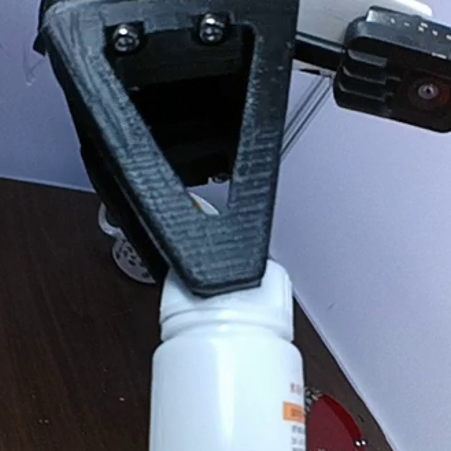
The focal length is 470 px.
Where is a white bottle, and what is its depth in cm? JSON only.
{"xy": [226, 446], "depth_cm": 7.7}
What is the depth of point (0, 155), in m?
0.673
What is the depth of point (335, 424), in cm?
61.3
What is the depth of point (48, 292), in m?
0.530
